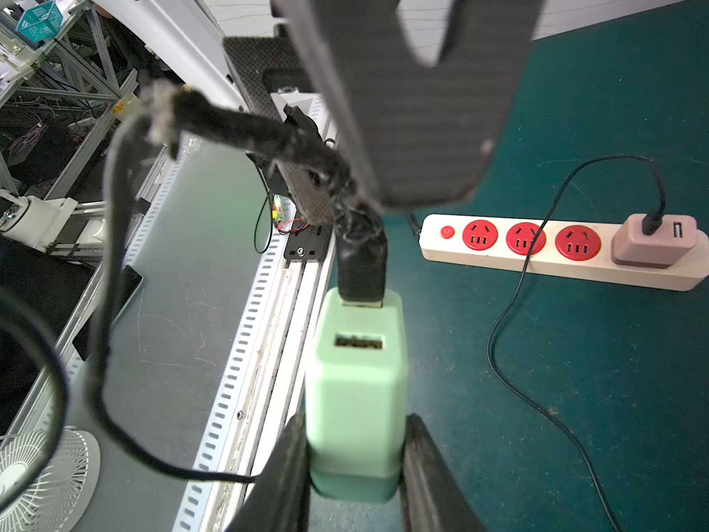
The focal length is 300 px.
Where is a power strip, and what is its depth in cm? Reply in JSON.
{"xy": [456, 239], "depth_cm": 35.6}
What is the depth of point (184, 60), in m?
0.279
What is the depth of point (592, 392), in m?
0.275
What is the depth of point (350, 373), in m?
0.071
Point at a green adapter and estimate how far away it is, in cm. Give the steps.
Position in the image: (358, 366)
Edges: (305, 393), (406, 397)
Size in pixels = sqrt((406 - 305)^2 + (397 - 393)^2) = 101 px
Actual size ≈ 2.5 cm
Distance = focal length * actual size / size in pixels = 300 * 2.5 / 101 = 7.4 cm
